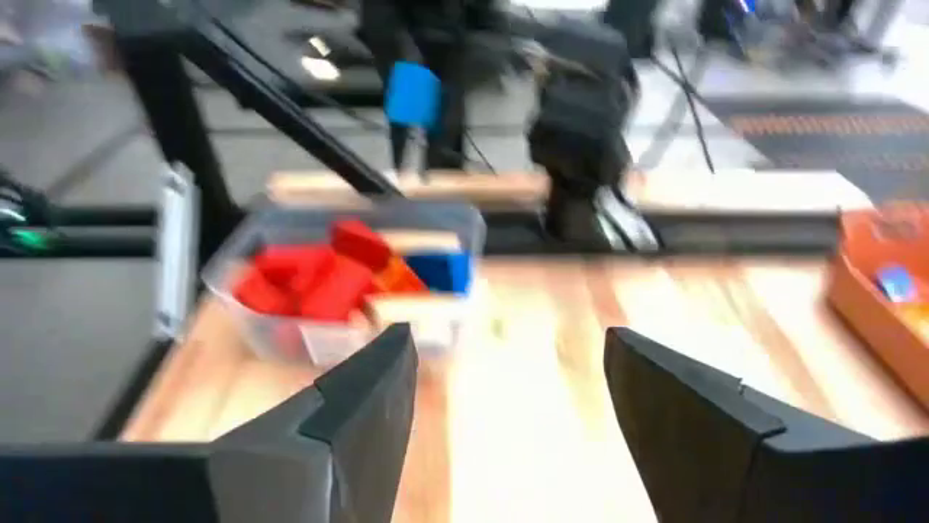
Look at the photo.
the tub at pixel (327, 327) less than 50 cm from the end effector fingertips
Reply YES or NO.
YES
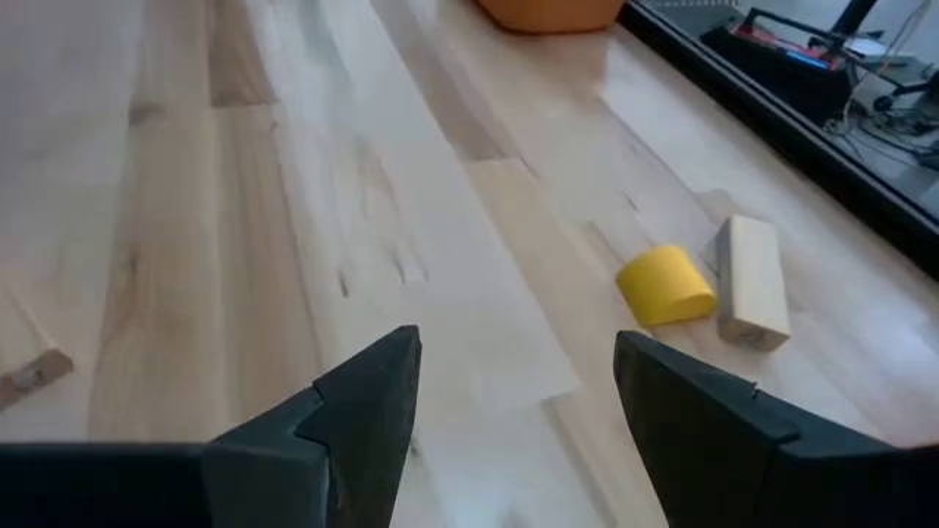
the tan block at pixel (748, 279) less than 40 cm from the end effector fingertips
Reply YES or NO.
YES
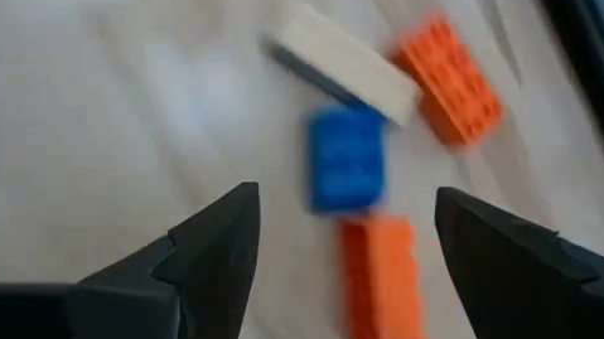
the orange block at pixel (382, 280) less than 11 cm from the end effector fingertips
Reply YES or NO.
YES
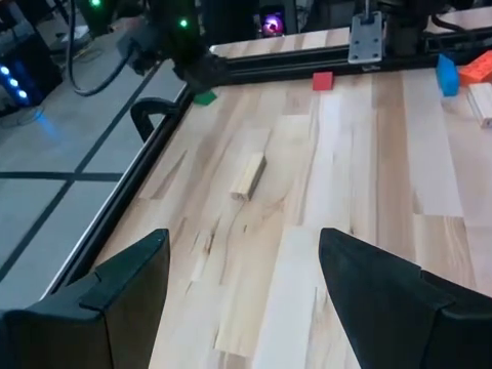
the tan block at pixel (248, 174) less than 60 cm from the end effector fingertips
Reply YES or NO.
YES
